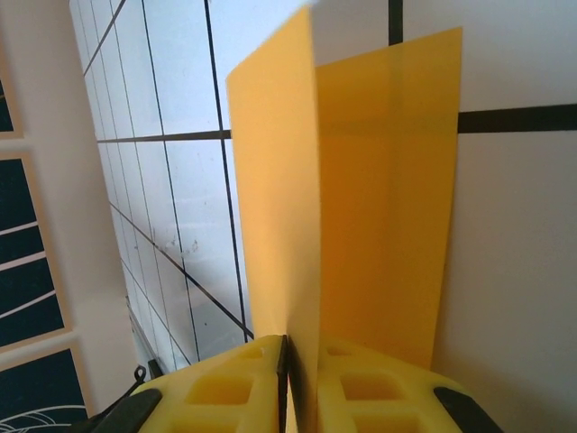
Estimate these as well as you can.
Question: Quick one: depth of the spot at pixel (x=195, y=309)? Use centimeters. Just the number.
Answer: 26.7

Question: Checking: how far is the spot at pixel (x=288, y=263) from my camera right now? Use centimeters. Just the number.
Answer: 9.0

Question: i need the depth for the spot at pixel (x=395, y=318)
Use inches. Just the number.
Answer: 3.6

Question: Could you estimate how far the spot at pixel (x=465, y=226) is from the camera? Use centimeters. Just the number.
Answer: 7.2

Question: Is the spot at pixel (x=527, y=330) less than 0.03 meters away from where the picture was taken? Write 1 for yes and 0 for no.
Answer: 0

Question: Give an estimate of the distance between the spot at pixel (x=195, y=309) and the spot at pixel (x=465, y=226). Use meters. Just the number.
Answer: 0.232

